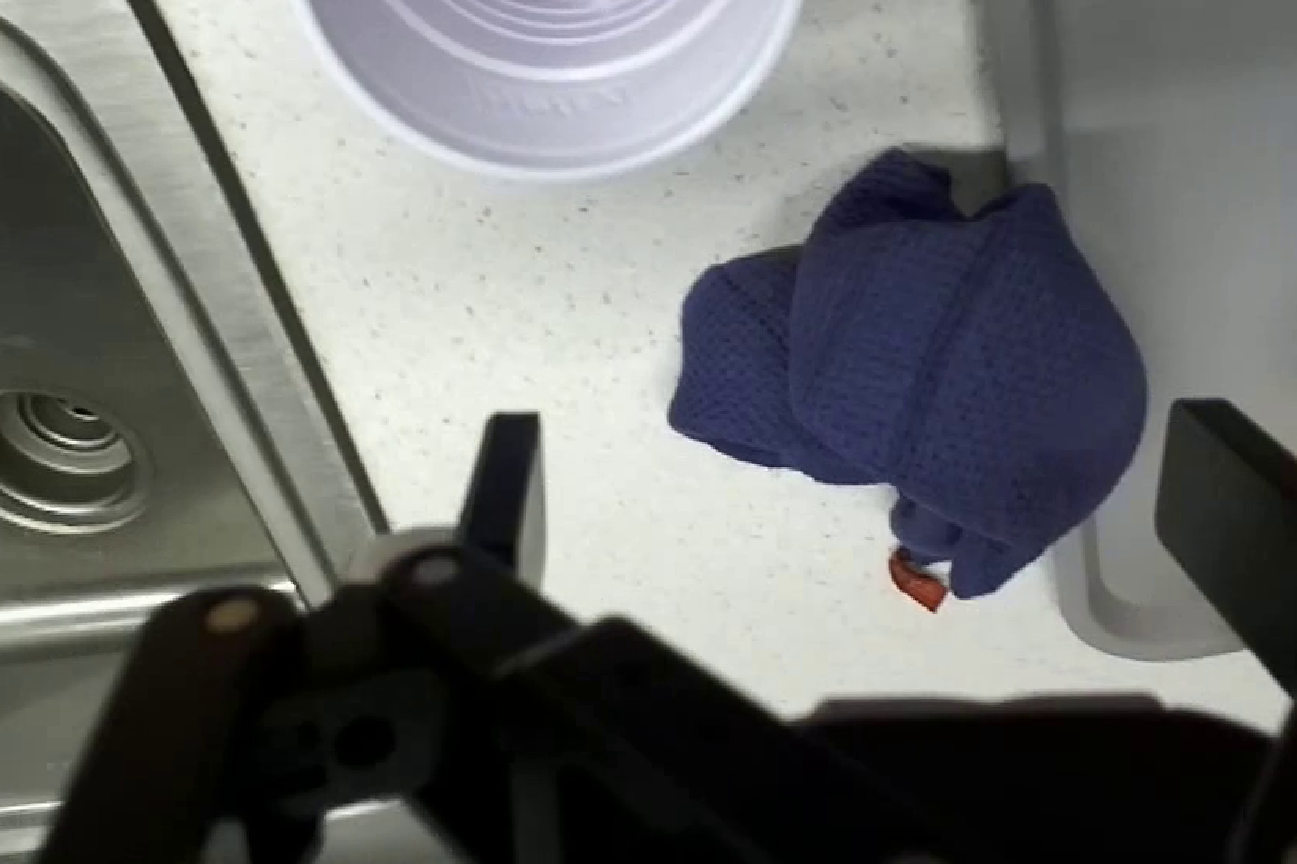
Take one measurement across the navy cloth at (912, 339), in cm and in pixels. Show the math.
Physical span ≈ 13.6 cm
Opposite edges: (767, 254), (1127, 465)
Span in pixels = √((1127 − 767)² + (465 − 254)²) = 417 px
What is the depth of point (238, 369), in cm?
40.8
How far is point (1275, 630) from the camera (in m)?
0.13
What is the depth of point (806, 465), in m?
0.39
